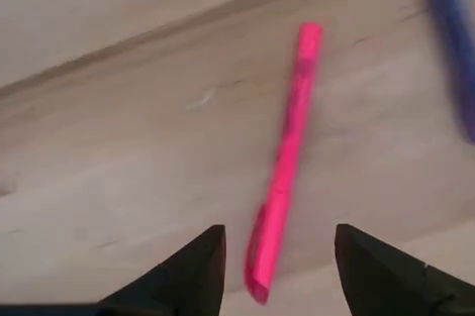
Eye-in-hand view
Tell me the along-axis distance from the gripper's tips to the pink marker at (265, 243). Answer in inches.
About 1.9 inches, forward only.
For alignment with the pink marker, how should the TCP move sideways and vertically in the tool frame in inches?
The move is 0.2 inches to the left and 1.1 inches down.
